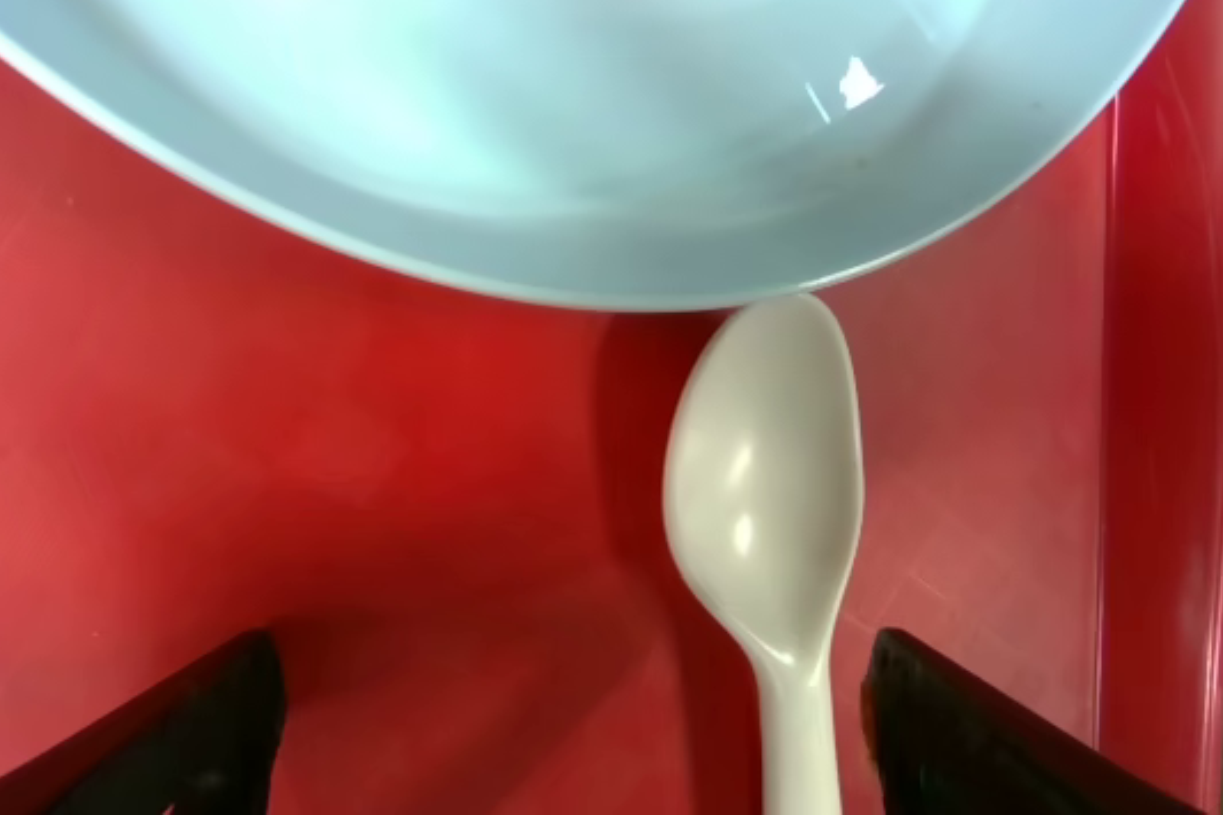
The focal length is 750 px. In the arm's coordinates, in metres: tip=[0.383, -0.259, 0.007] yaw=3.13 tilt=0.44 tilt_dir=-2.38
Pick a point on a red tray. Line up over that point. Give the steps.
Red tray: pixel (203, 435)
Where the gripper would land: (539, 617)
Gap right in the image: about -0.043 m
Gap up in the image: about 0.029 m
Image right, in the arm's axes = (cos(yaw), sin(yaw)) = (cos(3.13), sin(3.13)) = (-1.000, 0.012)
Image up, in the arm's axes = (-sin(yaw), cos(yaw)) = (-0.012, -1.000)
Move = gap right * image right + gap up * image up = -0.043 * (-1.000, 0.012) + 0.029 * (-0.012, -1.000) = (0.043, -0.030) m
Target = tip + move = (0.383, -0.259) + (0.043, -0.030) = (0.426, -0.289) m
Length of the move = sqrt(0.043^2 + (-0.030)^2) = 0.052 m
Lined up before the move (within 0.02 m)? 0.052 >= 0.02, so no
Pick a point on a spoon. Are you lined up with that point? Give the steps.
Spoon: pixel (765, 467)
Where the gripper would land: (539, 617)
Gap right in the image: about 0.030 m
Gap up in the image: about 0.022 m
Image right, in the arm's axes = (cos(yaw), sin(yaw)) = (cos(3.13), sin(3.13)) = (-1.000, 0.012)
Image up, in the arm's axes = (-sin(yaw), cos(yaw)) = (-0.012, -1.000)
Move = gap right * image right + gap up * image up = 0.030 * (-1.000, 0.012) + 0.022 * (-0.012, -1.000) = (-0.030, -0.022) m
Target = tip + move = (0.383, -0.259) + (-0.030, -0.022) = (0.353, -0.281) m
Length of the move = sqrt((-0.030)^2 + (-0.022)^2) = 0.037 m
Lined up (within 0.02 m)? 0.037 >= 0.02, so no
